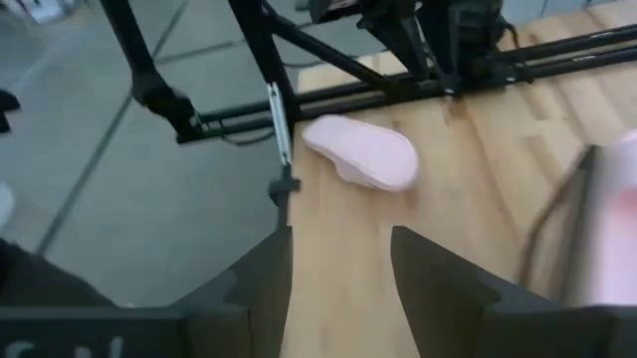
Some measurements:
Question: When you look at this picture and think about how far things are from the camera, which would you say is nearer, the spot at pixel 227,198 or the spot at pixel 204,48?
Answer: the spot at pixel 227,198

Question: From where the camera stands, is the spot at pixel 444,326 or the spot at pixel 321,307 closer?
Answer: the spot at pixel 444,326

Question: In this photo, does the spot at pixel 284,312 lie less than 19 centimetres from the point the shot was taken from?
Answer: yes

Question: What depth does the camera see the spot at pixel 304,318 at? Write numbers in words.
Answer: forty-five centimetres

Question: Report the depth value at the spot at pixel 155,236. Write numbers in words.
Answer: one hundred eighty centimetres

